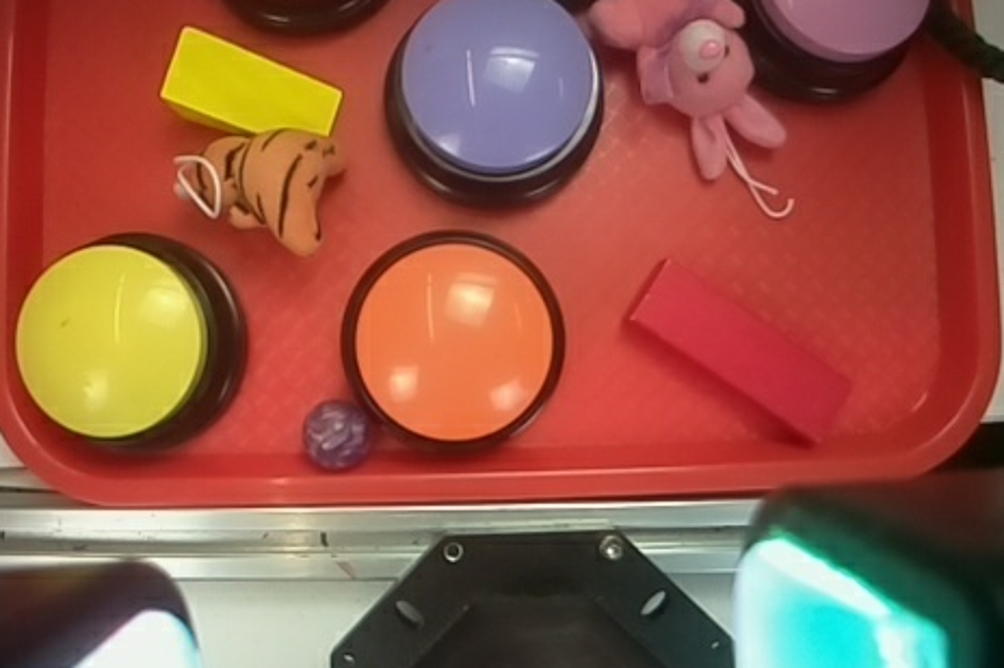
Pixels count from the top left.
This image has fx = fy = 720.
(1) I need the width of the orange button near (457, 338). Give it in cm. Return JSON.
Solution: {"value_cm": 7.9}
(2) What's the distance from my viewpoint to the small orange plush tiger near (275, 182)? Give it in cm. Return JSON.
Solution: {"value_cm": 24.7}
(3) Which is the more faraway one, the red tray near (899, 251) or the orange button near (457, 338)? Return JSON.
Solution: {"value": "red tray"}
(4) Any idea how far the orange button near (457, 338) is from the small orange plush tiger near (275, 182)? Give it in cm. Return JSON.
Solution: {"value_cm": 8.4}
